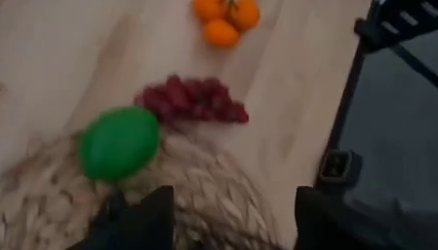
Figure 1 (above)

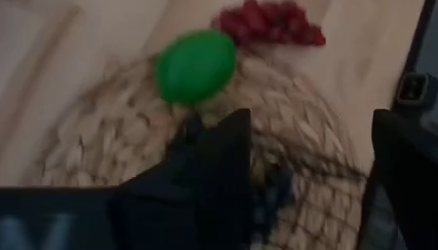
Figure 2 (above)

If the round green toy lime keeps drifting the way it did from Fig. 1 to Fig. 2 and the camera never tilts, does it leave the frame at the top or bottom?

Top

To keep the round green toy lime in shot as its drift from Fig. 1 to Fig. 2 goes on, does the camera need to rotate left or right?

Right

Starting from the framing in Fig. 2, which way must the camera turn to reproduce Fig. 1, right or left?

Right

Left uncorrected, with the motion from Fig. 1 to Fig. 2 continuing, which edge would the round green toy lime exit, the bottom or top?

Top

